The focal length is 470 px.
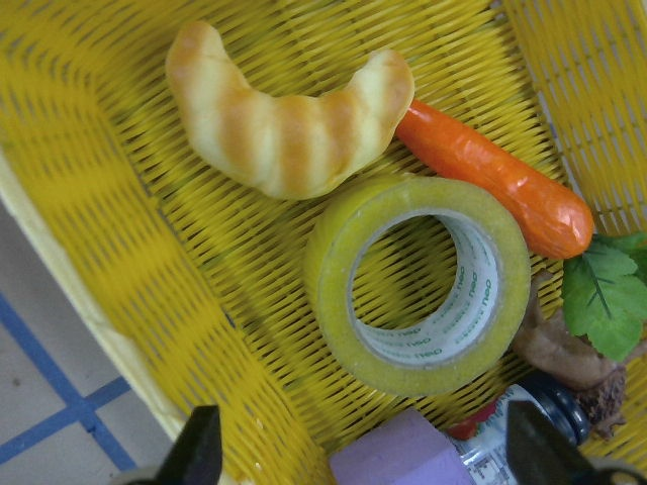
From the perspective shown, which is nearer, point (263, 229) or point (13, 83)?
point (13, 83)

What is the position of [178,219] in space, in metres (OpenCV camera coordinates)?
(-0.082, -0.011, 0.255)

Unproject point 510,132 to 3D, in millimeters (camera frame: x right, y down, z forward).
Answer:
(107, -63, 276)

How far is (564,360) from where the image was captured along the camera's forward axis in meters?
0.279

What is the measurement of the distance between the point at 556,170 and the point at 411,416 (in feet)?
0.573

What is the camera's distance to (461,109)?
26.8 cm

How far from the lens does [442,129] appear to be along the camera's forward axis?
0.248m

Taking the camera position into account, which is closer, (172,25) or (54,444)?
(172,25)

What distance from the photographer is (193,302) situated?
249 mm

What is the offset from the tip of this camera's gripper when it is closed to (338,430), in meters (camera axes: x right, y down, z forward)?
(-0.005, 0.060, 0.134)

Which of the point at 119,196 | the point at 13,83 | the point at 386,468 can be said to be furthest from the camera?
the point at 386,468

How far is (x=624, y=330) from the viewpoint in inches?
9.79

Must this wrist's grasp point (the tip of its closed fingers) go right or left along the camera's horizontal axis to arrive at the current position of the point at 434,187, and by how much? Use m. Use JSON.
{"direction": "right", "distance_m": 0.039}

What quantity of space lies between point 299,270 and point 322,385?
2.92 inches

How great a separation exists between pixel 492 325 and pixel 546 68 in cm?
14.6

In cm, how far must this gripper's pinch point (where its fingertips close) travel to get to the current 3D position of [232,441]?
9.5

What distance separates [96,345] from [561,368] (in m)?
0.272

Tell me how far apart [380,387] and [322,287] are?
0.063 m

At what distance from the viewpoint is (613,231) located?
27.5 centimetres

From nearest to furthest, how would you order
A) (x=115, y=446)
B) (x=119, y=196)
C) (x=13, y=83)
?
(x=13, y=83) → (x=119, y=196) → (x=115, y=446)

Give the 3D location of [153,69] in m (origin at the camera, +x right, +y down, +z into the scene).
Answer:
(-0.090, -0.087, 0.237)

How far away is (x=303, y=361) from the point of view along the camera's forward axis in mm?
282

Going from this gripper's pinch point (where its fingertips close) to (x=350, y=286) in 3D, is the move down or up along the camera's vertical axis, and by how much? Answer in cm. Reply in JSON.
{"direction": "up", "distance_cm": 3.7}

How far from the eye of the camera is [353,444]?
11.35 inches

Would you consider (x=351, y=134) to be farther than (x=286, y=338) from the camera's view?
No

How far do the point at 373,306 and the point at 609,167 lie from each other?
153 mm

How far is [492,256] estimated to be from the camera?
0.782 ft
